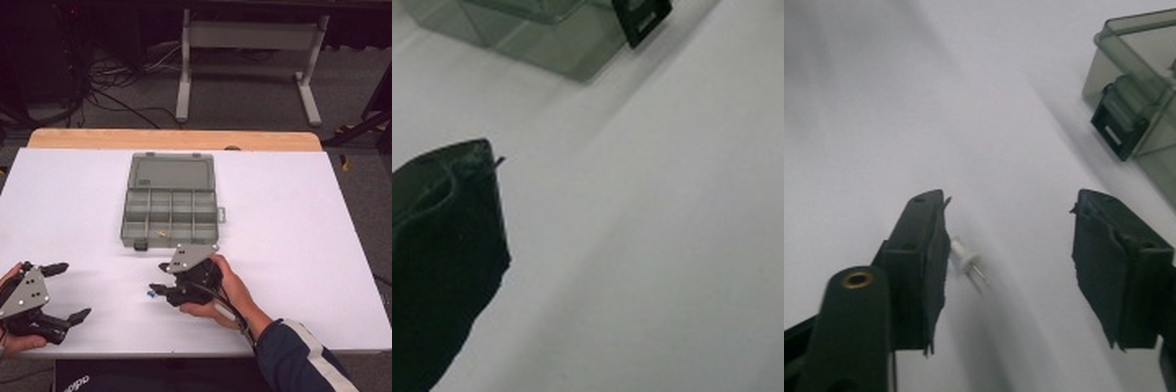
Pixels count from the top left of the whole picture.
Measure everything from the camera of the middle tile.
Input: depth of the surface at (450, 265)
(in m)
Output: About 0.085 meters.
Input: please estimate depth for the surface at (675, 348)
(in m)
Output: About 0.149 meters.
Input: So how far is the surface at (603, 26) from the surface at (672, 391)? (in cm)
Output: About 14.7 centimeters.
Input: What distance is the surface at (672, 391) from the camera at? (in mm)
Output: About 142 millimeters.
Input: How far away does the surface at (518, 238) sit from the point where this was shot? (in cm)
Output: About 19.4 centimeters.
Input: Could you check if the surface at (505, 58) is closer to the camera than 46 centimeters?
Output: Yes.
